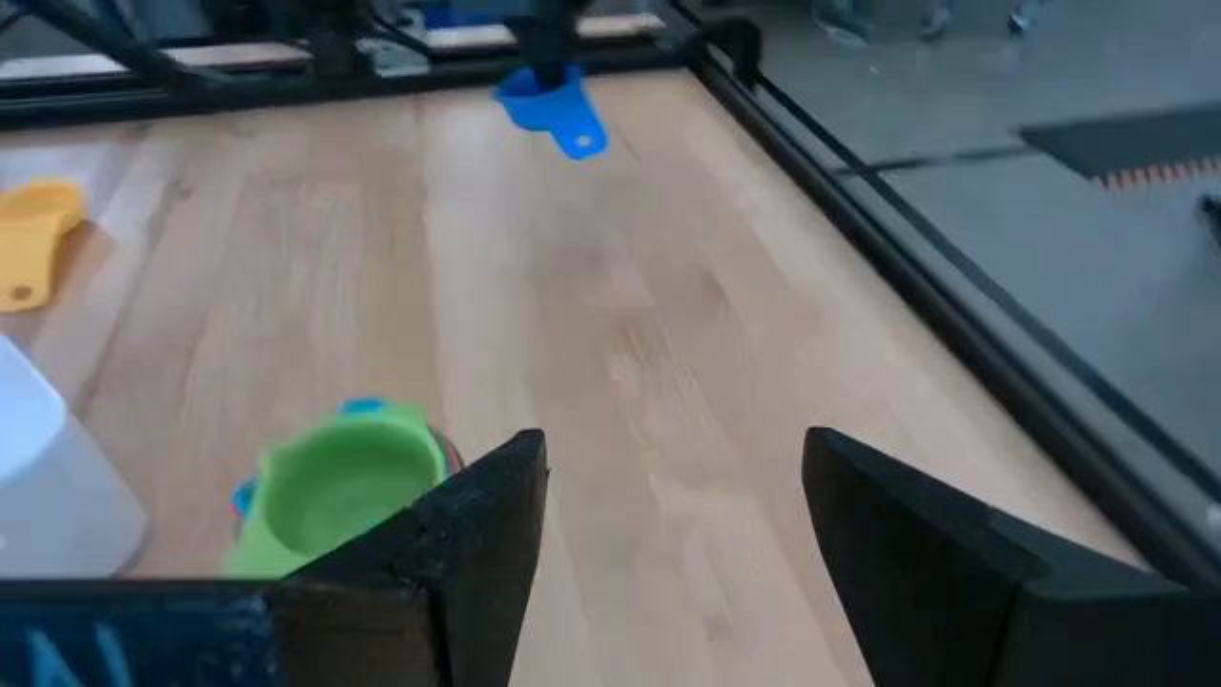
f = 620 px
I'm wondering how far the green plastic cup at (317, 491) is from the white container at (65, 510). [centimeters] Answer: 9.5
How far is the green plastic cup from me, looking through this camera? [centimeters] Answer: 24.3
